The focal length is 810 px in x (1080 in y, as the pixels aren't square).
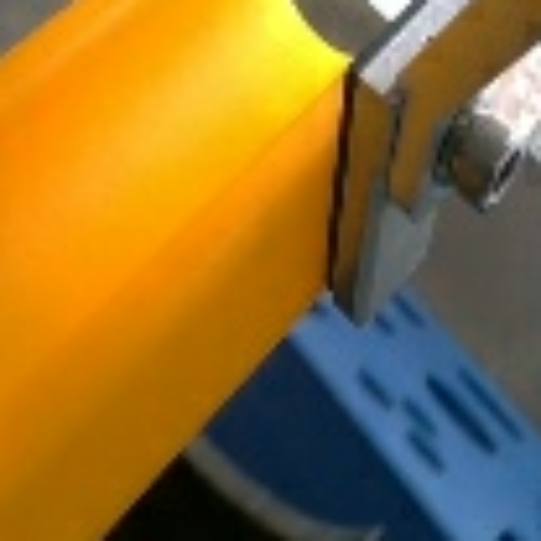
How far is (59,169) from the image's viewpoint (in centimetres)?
12.0

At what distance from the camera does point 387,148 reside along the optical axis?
0.118 metres

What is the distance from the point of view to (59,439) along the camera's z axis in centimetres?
11.0

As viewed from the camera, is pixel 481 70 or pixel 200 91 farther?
pixel 200 91

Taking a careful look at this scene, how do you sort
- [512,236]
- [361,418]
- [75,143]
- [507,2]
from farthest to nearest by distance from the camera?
[512,236]
[361,418]
[75,143]
[507,2]

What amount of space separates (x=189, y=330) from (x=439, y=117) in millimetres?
43

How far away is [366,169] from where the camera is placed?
0.123m

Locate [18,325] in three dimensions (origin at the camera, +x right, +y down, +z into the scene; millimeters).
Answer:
(-35, 6, 112)

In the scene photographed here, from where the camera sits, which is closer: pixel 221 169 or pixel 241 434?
pixel 221 169

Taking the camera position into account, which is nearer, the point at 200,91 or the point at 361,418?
the point at 200,91

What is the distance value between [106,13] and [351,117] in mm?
41

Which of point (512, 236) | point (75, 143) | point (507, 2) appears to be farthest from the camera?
point (512, 236)

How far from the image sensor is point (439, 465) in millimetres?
313

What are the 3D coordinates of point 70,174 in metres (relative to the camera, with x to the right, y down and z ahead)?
(-0.030, -0.011, 0.121)

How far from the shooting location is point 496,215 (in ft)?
1.912

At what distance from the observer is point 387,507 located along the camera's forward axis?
277 millimetres

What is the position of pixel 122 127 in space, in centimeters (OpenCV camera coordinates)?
(-2.3, -1.7, 12.6)

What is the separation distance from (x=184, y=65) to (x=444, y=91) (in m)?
0.045

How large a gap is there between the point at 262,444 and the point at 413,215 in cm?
18.8

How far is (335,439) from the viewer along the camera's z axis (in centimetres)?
28.7

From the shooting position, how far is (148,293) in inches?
4.67
